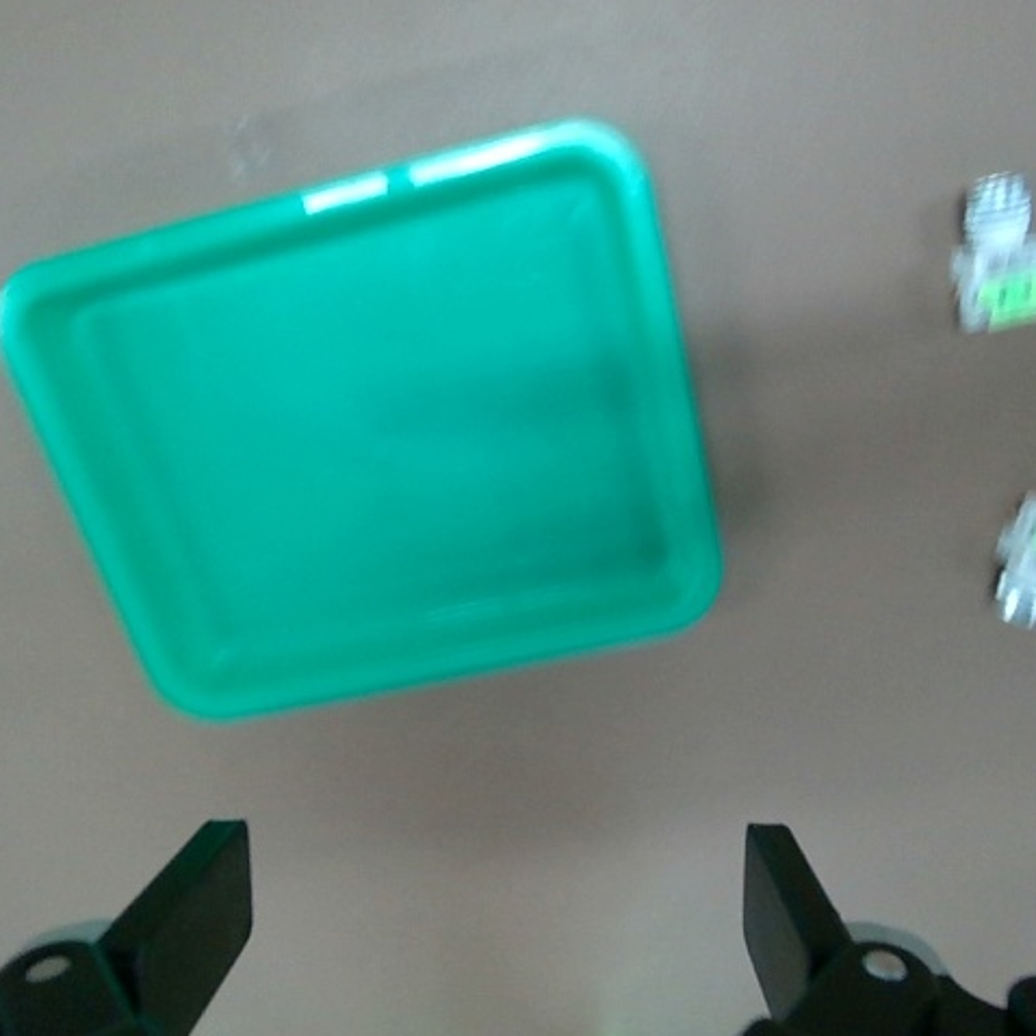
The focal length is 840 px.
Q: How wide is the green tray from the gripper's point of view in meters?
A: About 0.328 metres
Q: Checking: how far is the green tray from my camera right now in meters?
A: About 0.452 metres
